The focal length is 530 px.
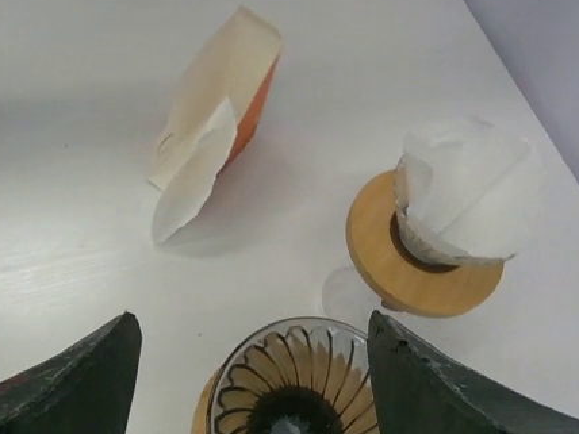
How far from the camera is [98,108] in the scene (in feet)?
1.84

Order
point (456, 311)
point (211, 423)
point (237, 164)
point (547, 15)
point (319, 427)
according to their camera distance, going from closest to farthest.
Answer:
point (211, 423) → point (319, 427) → point (456, 311) → point (237, 164) → point (547, 15)

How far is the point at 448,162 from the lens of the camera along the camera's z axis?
0.37 meters

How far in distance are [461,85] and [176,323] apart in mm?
479

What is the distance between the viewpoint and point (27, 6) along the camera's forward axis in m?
0.61

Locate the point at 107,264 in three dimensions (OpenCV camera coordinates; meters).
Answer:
(-0.167, 0.043, 0.477)

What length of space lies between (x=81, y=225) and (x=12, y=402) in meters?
0.44

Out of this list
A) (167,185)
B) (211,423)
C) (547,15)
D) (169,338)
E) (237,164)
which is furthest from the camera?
(547,15)

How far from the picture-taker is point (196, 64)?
1.539 ft

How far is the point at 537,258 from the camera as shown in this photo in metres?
0.59

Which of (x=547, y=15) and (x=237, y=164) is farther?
(x=547, y=15)

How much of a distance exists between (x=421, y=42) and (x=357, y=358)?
553mm

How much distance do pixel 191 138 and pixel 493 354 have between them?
1.161 feet

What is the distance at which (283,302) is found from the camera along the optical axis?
49.5 centimetres

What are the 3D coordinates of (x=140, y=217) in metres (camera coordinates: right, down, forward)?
(-0.145, 0.000, 0.509)

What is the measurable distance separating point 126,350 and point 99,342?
0.02 metres

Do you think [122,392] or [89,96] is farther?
[89,96]

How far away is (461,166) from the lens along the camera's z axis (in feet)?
1.21

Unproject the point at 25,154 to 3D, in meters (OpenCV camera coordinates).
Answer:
(-0.261, -0.061, 0.515)

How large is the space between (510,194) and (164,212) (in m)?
0.29

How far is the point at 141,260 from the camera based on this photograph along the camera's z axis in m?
0.49

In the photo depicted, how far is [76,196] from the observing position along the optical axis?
50.5 centimetres

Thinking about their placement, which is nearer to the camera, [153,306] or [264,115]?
[153,306]
